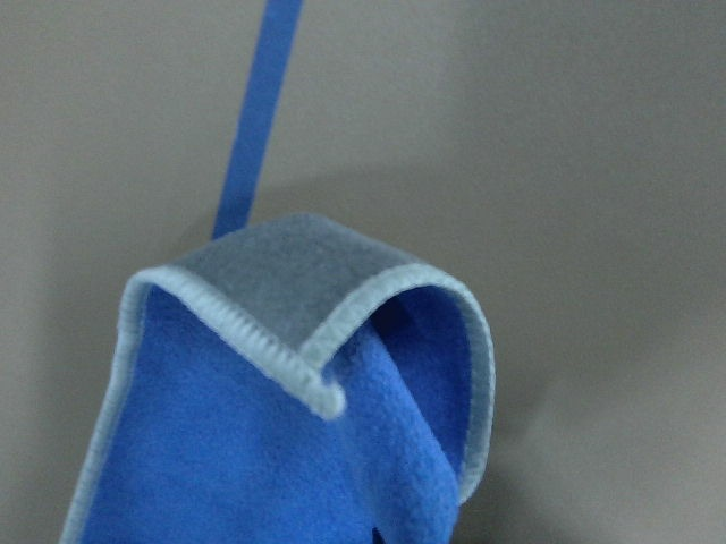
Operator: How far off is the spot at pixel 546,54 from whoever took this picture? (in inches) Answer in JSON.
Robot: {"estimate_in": 5.7}
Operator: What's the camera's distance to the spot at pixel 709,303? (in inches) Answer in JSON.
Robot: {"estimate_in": 6.1}
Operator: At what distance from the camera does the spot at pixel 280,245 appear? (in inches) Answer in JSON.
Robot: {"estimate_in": 5.7}
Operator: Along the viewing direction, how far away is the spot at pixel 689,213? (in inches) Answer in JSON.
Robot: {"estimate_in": 5.9}
